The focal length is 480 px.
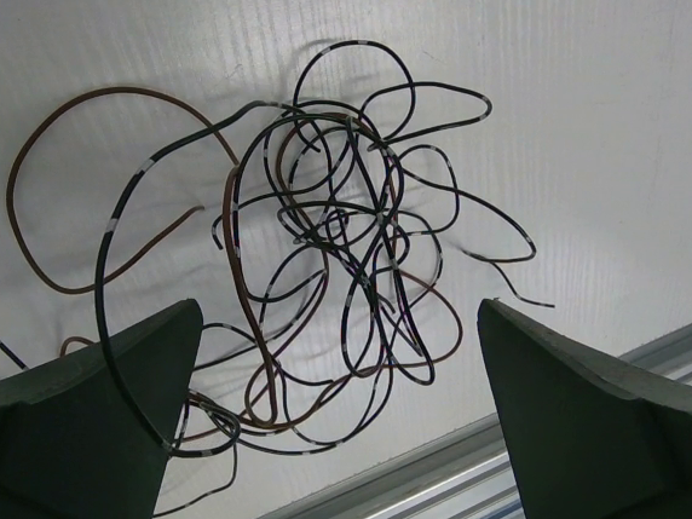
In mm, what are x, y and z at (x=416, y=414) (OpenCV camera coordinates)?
(39, 86, 265)

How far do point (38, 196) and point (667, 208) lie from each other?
1.010 feet

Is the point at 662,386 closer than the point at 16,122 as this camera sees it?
Yes

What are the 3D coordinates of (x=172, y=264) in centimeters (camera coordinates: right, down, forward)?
(-6.6, 0.2, 18.1)

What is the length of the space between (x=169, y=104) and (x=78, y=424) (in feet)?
0.368

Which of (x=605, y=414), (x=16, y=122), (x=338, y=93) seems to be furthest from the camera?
(x=338, y=93)

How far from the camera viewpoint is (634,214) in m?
0.261

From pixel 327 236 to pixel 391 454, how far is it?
0.145 meters

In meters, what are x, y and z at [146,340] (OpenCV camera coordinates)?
(-0.046, 0.019, 0.109)

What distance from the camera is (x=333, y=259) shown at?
204 millimetres

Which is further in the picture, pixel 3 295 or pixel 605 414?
pixel 3 295

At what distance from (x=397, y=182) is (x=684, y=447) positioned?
152mm

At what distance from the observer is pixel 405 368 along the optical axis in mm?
247

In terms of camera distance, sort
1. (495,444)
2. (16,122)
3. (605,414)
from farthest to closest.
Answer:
(495,444)
(16,122)
(605,414)

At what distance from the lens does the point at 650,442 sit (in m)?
0.067

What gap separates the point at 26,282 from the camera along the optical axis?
0.541 ft

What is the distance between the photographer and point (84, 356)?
96mm

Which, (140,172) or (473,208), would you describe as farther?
(473,208)

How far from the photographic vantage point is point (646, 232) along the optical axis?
0.271 meters

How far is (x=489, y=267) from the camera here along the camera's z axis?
0.239 m

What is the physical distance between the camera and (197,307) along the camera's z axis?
0.145 m

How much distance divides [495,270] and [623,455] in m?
0.173

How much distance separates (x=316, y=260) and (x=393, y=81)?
0.257 ft
